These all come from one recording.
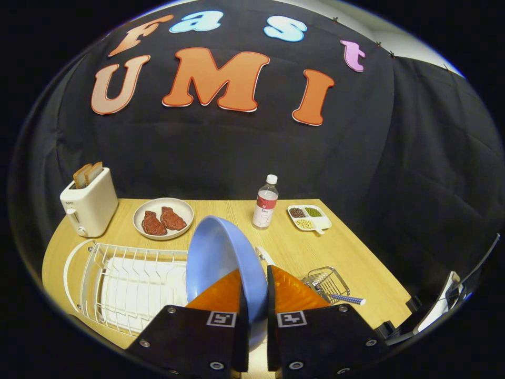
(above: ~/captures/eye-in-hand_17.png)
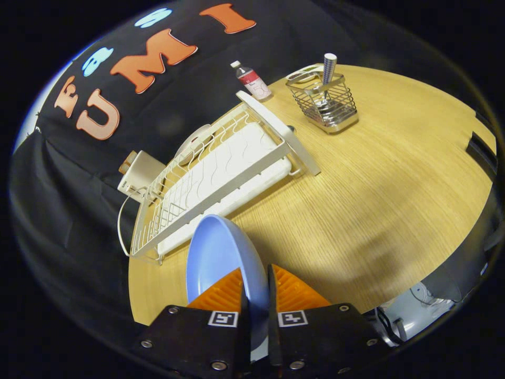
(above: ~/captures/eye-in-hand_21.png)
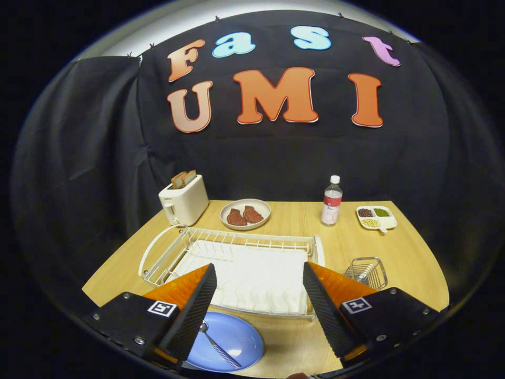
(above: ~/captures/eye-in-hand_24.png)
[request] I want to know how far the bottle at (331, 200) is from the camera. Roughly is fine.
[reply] 0.52m
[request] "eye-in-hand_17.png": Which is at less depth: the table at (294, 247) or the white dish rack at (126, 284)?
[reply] the white dish rack
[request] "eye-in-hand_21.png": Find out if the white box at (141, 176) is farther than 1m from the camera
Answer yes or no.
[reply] no
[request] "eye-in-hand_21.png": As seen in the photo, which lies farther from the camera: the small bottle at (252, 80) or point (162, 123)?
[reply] point (162, 123)
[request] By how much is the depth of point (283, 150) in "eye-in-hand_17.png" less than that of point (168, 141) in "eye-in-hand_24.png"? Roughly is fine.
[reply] 0.17m
